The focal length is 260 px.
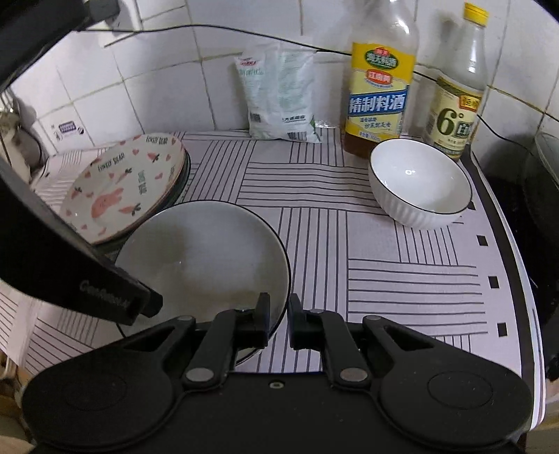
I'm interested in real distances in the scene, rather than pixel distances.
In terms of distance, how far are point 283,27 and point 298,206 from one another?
9.47 inches

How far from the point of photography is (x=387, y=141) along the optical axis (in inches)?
10.14

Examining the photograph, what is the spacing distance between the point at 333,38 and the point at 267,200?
0.776 ft

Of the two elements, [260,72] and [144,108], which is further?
[144,108]

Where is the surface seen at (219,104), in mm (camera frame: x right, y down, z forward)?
(-90, -217, 365)

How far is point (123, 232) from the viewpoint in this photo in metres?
0.227

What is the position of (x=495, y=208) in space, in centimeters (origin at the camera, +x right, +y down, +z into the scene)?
(31.2, -4.7, 27.0)

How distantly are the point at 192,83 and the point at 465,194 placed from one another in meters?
0.398

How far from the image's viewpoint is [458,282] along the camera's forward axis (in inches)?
8.74

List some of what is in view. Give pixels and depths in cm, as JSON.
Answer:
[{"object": "white packet", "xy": [280, 98], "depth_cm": 29.3}, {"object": "small white ribbed bowl", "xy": [419, 182], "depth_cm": 27.0}]

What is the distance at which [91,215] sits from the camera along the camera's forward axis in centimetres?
28.5

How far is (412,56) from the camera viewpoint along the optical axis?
0.634ft

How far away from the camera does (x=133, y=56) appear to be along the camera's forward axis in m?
0.282

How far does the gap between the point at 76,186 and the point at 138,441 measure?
0.390m

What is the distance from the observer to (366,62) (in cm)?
22.1

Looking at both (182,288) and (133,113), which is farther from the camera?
(133,113)

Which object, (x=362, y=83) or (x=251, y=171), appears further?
(x=251, y=171)

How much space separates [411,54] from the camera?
0.631 feet
